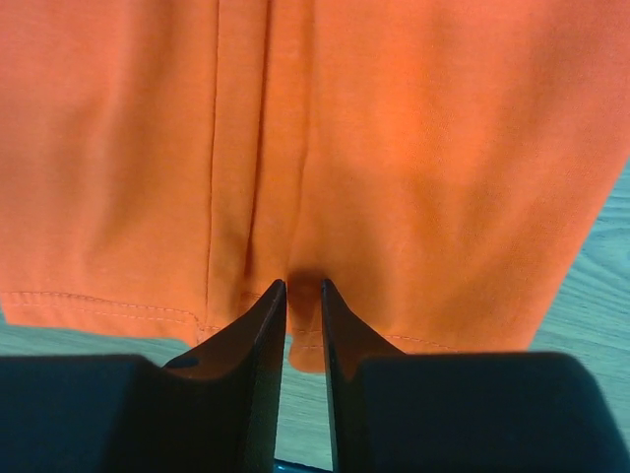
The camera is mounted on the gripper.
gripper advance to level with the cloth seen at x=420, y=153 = 2 centimetres
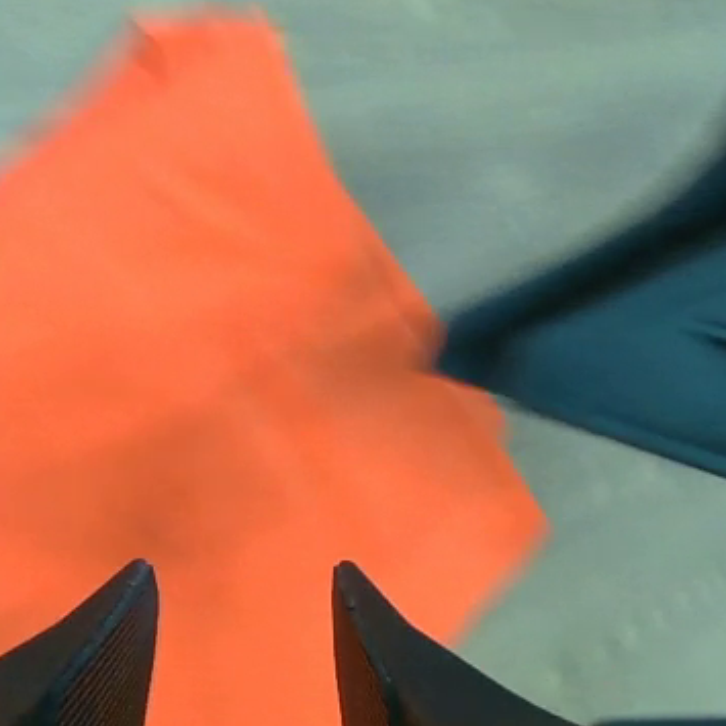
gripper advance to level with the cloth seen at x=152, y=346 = 12 centimetres
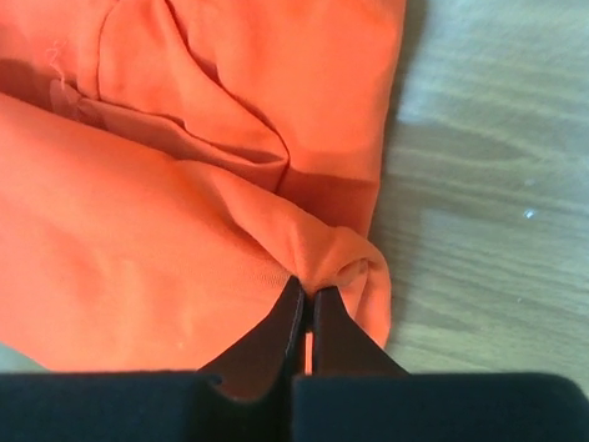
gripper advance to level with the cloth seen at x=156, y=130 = 6 centimetres
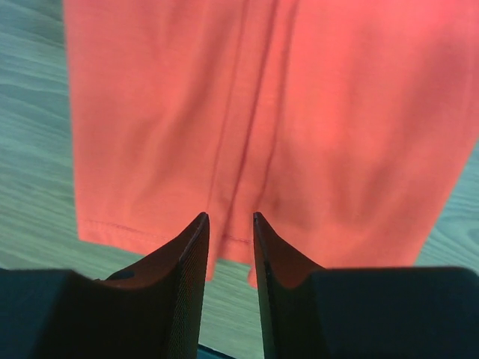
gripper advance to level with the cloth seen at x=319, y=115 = 4 centimetres
